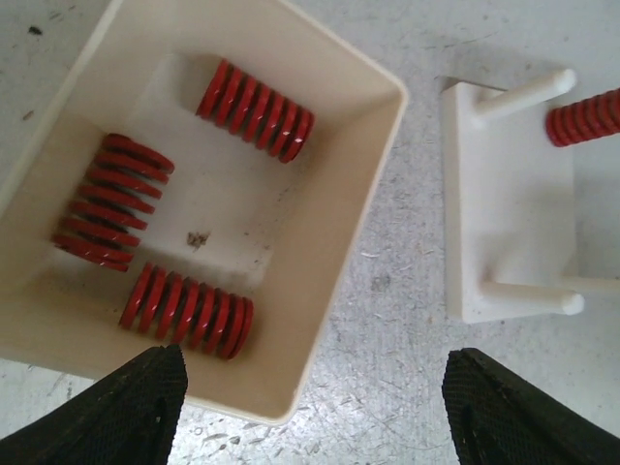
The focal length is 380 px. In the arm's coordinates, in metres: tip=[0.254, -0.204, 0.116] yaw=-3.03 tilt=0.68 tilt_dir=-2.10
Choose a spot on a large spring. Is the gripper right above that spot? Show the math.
Large spring: pixel (207, 317)
Spot straight below the gripper: (242, 326)
Offset right in the picture ≈ -0.016 m
Offset up in the picture ≈ 0.005 m
Picture right, in the arm's axes = (cos(yaw), sin(yaw)) = (cos(-3.03), sin(-3.03)) = (-0.994, -0.111)
Picture up, in the arm's axes = (-sin(yaw), cos(yaw)) = (0.111, -0.994)
Move = offset right · picture right + offset up · picture up = -0.016 · (-0.994, -0.111) + 0.005 · (0.111, -0.994) = (0.016, -0.003) m
Target = tip + move = (0.254, -0.204) + (0.016, -0.003) = (0.270, -0.207) m
Distance to move = √(0.016² + (-0.003)²) = 0.016 m
Lined up (within 0.02 m)? 0.016 < 0.02, so yes
